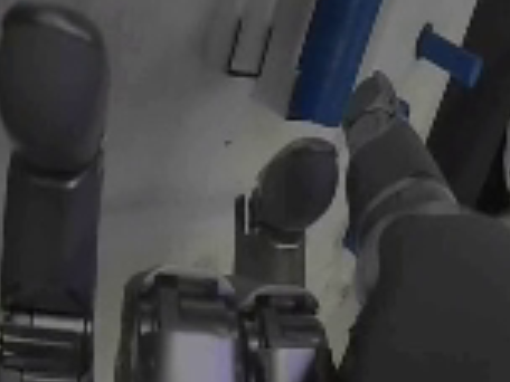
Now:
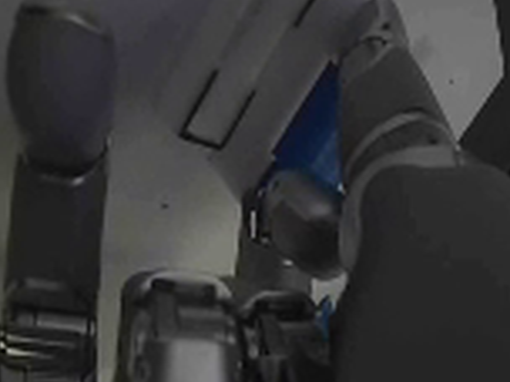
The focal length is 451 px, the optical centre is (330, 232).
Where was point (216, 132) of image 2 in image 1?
[252, 64]
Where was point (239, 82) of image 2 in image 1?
[260, 21]
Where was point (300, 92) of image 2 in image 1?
[306, 15]
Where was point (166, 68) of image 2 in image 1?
[206, 31]
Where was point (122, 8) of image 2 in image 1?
out of view
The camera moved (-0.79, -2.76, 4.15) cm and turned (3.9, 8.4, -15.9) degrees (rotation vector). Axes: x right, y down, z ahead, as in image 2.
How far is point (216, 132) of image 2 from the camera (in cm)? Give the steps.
Same point in image 1: (252, 64)
Lens distortion: too large to triangulate
Depth ~ 12.6 cm
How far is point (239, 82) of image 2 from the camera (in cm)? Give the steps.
Same point in image 1: (260, 21)
Lens distortion: too large to triangulate
Depth ~ 12.2 cm
